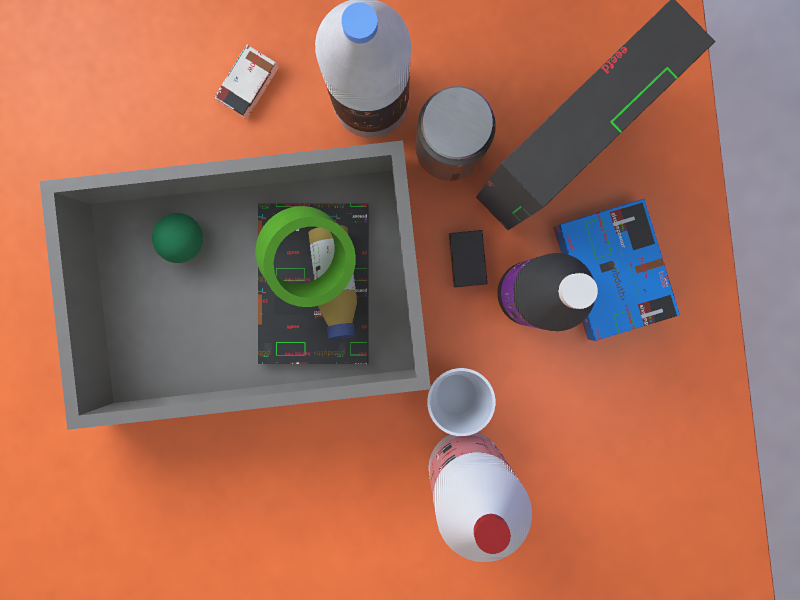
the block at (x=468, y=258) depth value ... 106.1 cm.
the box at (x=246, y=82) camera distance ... 105.6 cm.
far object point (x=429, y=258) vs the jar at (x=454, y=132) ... Point (x=429, y=258).
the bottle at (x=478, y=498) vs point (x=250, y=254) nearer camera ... The bottle at (x=478, y=498).
